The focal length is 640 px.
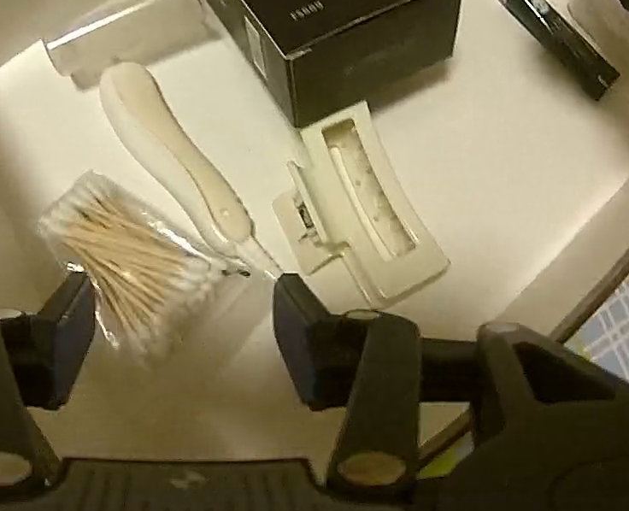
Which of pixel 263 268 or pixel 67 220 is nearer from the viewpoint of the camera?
pixel 67 220

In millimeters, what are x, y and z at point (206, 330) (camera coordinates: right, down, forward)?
(-43, 31, 257)

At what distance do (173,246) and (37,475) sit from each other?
0.195 m

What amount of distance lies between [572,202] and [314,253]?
12.3 centimetres

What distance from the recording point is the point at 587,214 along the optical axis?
0.278 metres

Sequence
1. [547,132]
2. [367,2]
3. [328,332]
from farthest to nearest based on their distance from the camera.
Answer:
[547,132] → [367,2] → [328,332]

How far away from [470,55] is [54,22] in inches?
8.19

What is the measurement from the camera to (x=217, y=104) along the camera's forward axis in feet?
0.929

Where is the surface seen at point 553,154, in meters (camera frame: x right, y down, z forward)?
(0.115, -0.043, 0.286)

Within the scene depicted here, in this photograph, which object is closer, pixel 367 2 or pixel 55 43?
pixel 367 2

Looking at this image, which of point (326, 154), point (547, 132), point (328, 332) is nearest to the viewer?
point (328, 332)

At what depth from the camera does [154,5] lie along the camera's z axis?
0.900ft

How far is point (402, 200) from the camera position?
262mm

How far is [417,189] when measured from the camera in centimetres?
27.9

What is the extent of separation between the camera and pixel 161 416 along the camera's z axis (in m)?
0.246

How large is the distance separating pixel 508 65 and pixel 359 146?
0.097 m

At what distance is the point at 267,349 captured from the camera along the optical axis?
0.256m

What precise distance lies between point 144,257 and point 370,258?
9.1 cm

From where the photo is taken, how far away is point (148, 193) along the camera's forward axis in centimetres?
27.1

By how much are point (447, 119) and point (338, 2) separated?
90mm

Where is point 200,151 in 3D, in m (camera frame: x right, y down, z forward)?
(-0.050, -0.046, 0.277)

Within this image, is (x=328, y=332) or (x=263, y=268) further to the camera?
(x=263, y=268)

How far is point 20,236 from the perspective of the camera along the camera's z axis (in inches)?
10.14
